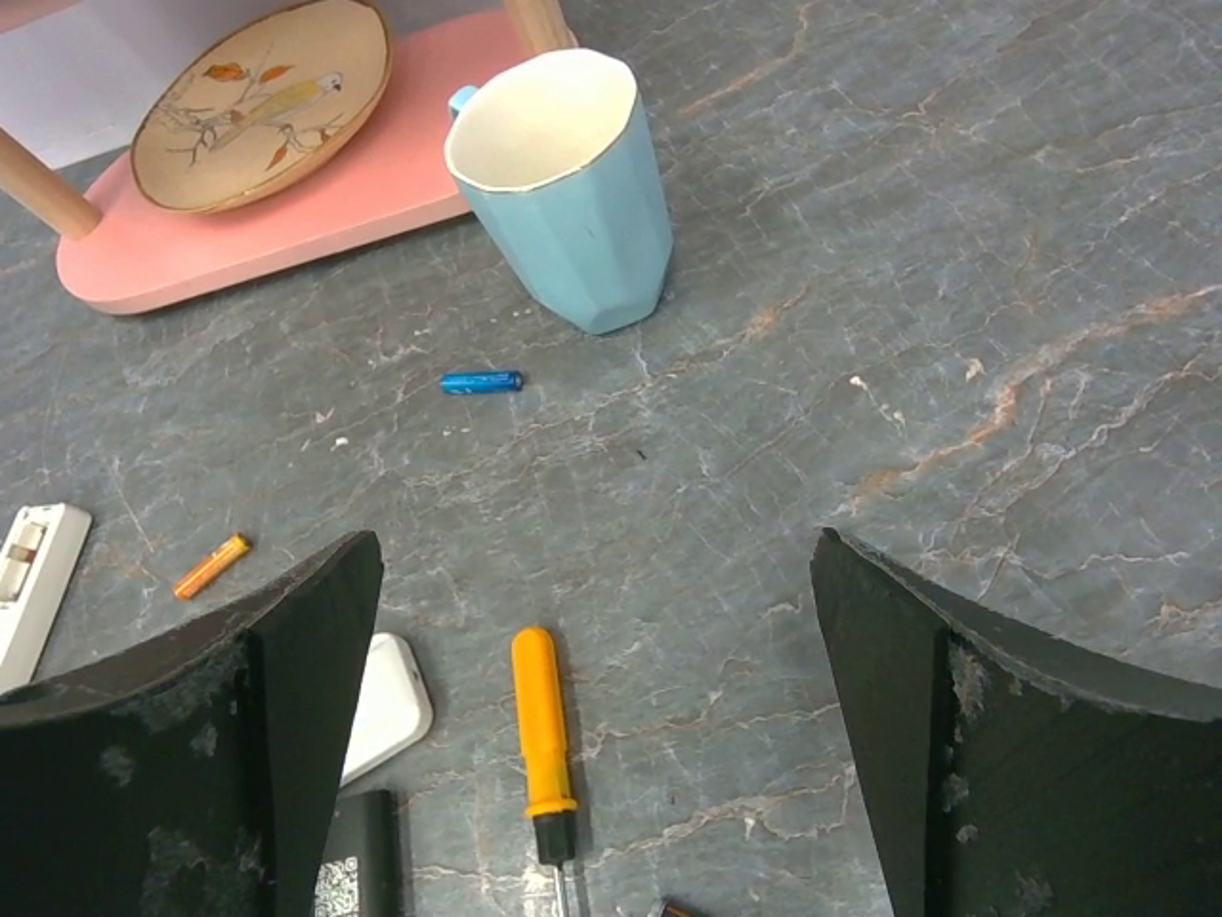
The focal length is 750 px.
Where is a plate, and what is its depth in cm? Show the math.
Pixel: (268, 77)
Edge pixels: (138, 186), (389, 33)
Apparent span = sqrt((389 - 138)^2 + (186 - 33)^2) = 294 px
Actual span: about 19.1 cm
Distance = focal length * actual span / apparent span = 750 * 19.1 / 294 = 48.7 cm
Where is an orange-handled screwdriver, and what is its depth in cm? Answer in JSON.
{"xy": [543, 715], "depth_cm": 28.7}
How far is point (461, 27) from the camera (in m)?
0.501
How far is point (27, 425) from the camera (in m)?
0.491
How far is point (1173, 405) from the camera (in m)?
0.287
